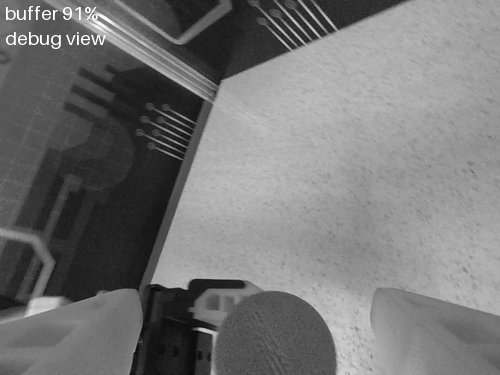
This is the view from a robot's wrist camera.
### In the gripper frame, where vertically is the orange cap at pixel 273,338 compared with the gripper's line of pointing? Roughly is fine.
3 cm down in the wrist view.

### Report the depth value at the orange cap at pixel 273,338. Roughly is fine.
About 12 cm.

